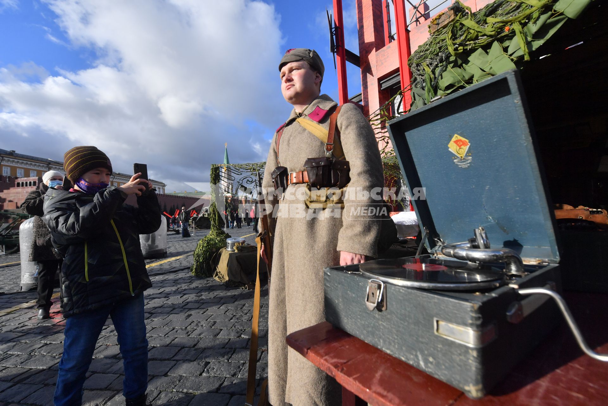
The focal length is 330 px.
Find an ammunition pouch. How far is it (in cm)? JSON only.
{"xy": [327, 172], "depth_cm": 116.5}
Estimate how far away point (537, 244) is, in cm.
90.9
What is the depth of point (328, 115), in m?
1.265
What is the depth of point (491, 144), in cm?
90.1
